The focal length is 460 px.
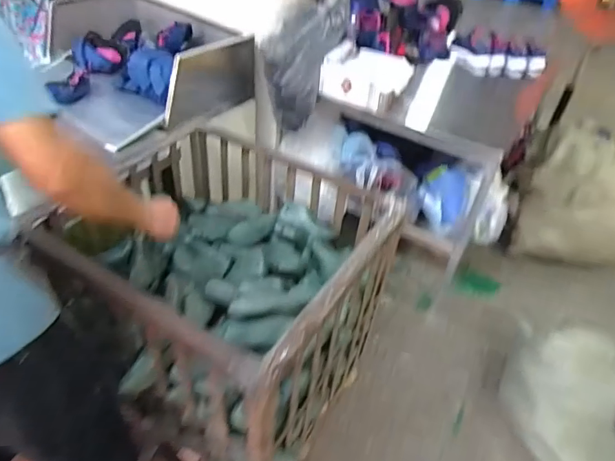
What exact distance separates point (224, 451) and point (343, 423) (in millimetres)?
542

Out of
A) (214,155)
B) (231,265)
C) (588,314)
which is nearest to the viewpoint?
(231,265)

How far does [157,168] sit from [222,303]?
479 mm

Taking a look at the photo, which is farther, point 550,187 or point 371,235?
point 550,187

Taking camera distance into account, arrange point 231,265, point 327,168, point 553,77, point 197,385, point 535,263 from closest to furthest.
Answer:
1. point 197,385
2. point 231,265
3. point 327,168
4. point 535,263
5. point 553,77

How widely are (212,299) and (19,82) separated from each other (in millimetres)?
619

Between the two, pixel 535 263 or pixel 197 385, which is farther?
pixel 535 263

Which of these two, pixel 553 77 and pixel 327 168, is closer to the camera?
pixel 327 168

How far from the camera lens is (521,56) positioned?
1992 millimetres

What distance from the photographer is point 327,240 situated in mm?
1292

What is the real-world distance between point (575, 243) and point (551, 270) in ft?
0.523

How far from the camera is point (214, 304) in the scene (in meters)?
1.133

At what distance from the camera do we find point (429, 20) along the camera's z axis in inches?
81.88

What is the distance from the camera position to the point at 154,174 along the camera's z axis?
4.409 ft

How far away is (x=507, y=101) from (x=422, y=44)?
887 millimetres

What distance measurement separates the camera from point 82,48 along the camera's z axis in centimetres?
171.8

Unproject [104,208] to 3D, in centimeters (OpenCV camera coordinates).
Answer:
(-36.5, -3.9, 82.9)

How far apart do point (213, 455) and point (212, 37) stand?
1.446 metres

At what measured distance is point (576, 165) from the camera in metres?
1.987

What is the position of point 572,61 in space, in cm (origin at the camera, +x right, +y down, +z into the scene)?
(135.3, -85.9, 238.8)

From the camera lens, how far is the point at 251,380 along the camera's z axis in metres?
0.752

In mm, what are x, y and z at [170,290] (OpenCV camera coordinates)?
(-348, 155, 1166)

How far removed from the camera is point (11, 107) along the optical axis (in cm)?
68.2
